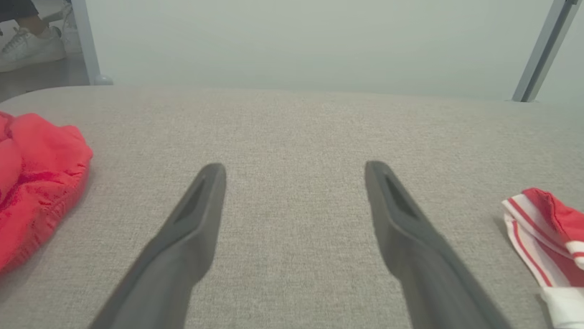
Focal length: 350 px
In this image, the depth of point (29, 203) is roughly 22.0 cm.
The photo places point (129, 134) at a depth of 35.5 cm.
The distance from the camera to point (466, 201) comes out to 29.4 cm.
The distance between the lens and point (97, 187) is 28.6 cm.
